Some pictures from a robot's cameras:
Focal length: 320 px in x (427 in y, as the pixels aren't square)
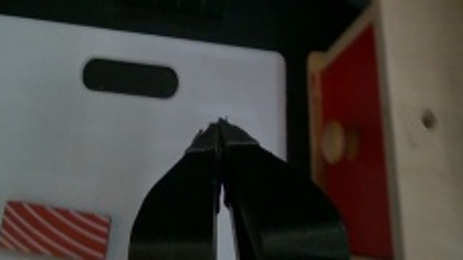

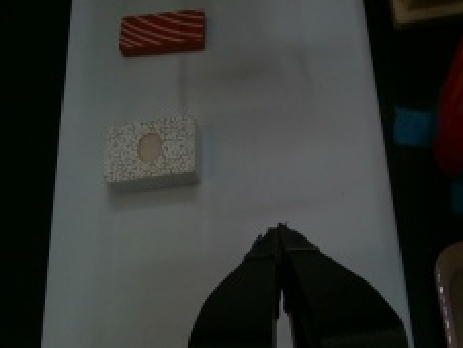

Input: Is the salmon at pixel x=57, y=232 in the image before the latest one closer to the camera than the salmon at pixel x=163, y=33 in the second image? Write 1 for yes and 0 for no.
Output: 1
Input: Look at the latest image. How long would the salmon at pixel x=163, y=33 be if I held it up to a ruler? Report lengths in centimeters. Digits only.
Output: 7.4
